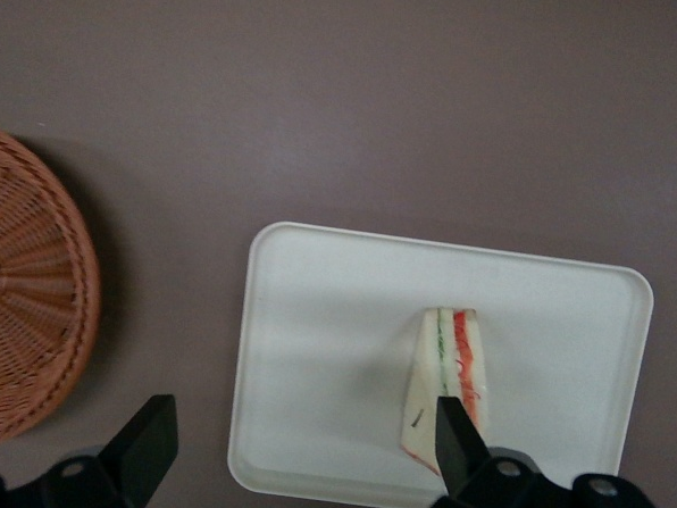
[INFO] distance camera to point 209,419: 43.0 cm
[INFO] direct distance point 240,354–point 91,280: 14.5 cm
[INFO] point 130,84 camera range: 40.4 cm
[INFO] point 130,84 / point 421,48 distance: 26.8 cm
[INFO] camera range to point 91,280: 35.9 cm
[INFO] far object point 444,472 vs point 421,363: Point 421,363
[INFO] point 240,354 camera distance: 42.1 cm
